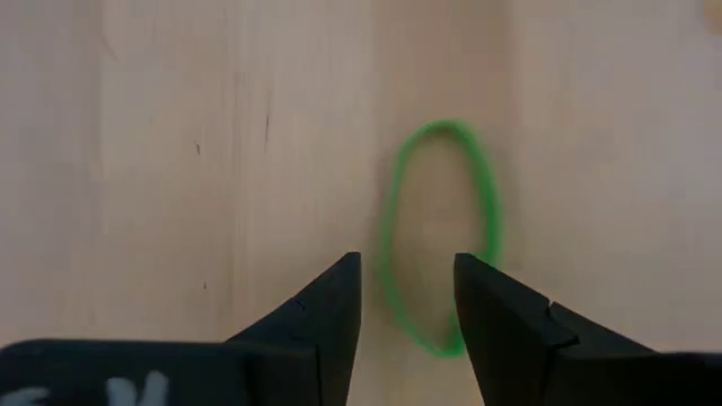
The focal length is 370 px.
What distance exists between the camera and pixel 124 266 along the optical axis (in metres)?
0.121

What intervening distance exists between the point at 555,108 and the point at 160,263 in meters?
0.143

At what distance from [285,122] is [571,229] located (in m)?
0.102

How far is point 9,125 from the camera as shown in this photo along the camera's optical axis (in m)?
0.125

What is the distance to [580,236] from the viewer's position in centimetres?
12.0

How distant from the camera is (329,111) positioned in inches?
4.88

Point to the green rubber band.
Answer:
(439, 230)

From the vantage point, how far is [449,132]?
4.84 inches

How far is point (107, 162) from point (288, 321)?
0.332 ft

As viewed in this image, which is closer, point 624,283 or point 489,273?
point 489,273

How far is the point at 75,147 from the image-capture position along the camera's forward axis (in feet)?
0.408

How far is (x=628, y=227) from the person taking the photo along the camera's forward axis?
0.120m

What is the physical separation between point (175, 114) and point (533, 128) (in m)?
0.122

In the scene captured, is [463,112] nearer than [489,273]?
No

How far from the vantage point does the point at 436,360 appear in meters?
0.118

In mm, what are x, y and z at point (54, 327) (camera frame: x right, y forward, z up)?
(-103, 120, -40)

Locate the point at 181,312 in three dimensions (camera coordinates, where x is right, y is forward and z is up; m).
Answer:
(-0.061, 0.120, -0.035)
